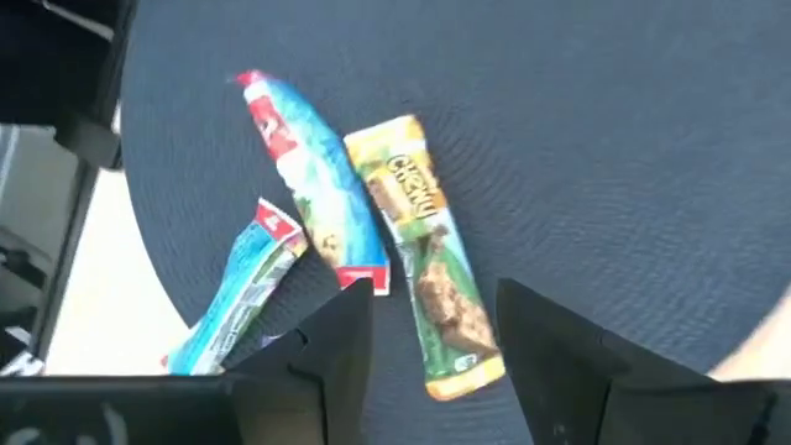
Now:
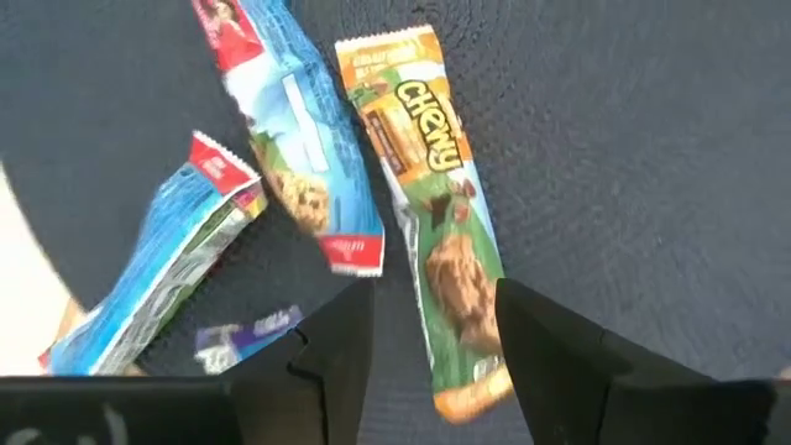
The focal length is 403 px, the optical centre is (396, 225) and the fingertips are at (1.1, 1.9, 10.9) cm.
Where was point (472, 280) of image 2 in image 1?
[448, 295]
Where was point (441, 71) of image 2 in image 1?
[422, 145]
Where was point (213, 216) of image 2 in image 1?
[271, 256]
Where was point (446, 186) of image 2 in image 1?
[426, 228]
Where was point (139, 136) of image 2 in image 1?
[223, 203]
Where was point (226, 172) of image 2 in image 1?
[279, 225]
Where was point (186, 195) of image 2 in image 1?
[253, 243]
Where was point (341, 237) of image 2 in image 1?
[354, 268]
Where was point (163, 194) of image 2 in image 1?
[239, 243]
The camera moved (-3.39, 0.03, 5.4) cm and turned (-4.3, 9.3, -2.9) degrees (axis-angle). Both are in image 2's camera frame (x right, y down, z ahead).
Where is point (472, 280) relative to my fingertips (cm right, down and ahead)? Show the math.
Match in image 1: (448, 295)
Lens distortion: small
With the camera's turn undone = (448, 295) rotated by (4.3, -9.3, 2.9) degrees = (379, 265)
Shift in x = 379 − 472 = -93 px
Pixels from centre = 379 − 396 = -17 px
Depth = (focal length × move right − pixels from centre × move ahead) / shift = (403 × (-3.39) − (-17) × 5.4) / (-93) = (-1366.17 − (-91.8)) / (-93) = -1274.37 / (-93) = 13.7 cm
Right of the camera = (x − centre x) × depth / focal length = (472 − 396) × 13.7 / 403 = 2.6 cm
Down from the camera = (y − centre y) × depth / focal length = (280 − 225) × 13.7 / 403 = 1.9 cm
Offset = (right, down, depth) − fingertips = (2.6, 1.9, 13.7) − (1.1, 1.9, 10.9) = (1.5, 0.0, 2.8) cm
Between the fingers? no
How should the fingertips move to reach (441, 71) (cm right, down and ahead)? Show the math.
Match in image 1: (422, 145)
Lens distortion: small
With the camera's turn undone = (422, 145) rotated by (4.3, -9.3, 2.9) degrees = (361, 113)
Shift in x = 361 − 441 = -80 px
Pixels from centre = 361 − 396 = -35 px
Depth = (focal length × move right − pixels from centre × move ahead) / shift = (403 × (-3.39) − (-35) × 5.4) / (-80) = (-1366.17 − (-189)) / (-80) = -1177.17 / (-80) = 14.7 cm
Right of the camera = (x − centre x) × depth / focal length = (441 − 396) × 14.7 / 403 = 1.6 cm
Down from the camera = (y − centre y) × depth / focal length = (71 − 225) × 14.7 / 403 = -5.6 cm
Offset = (right, down, depth) − fingertips = (1.6, -5.6, 14.7) − (1.1, 1.9, 10.9) = (0.5, -7.5, 3.8) cm
Between the fingers? no
